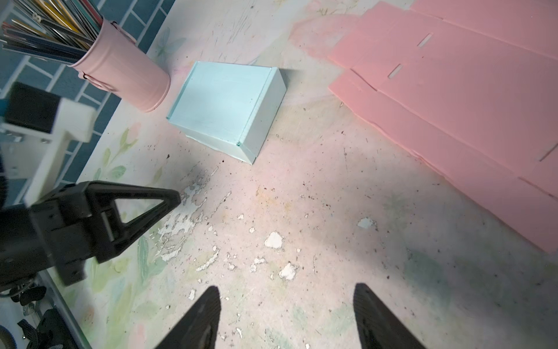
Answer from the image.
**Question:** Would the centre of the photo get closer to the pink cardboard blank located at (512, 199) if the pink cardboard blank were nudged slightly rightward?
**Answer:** no

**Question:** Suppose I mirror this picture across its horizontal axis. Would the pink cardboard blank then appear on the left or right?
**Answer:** right

